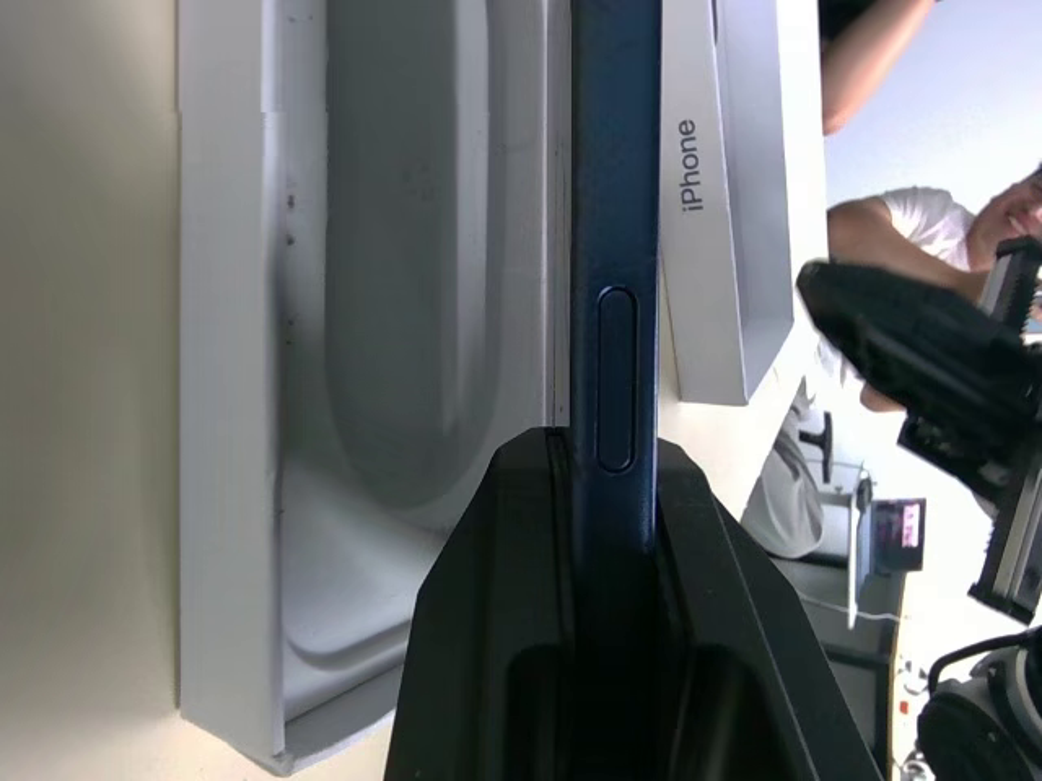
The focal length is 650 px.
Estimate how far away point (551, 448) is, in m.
0.09
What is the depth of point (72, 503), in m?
0.08
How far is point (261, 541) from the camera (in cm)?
8.4
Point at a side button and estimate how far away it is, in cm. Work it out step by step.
Position in the image: (617, 376)
Edges: (617, 287), (617, 472)
Apparent span = 472 - 287 = 185 px
Physical span: about 1.9 cm
Depth = focal length * physical span / apparent span = 650 * 1.9 / 185 = 6.7 cm
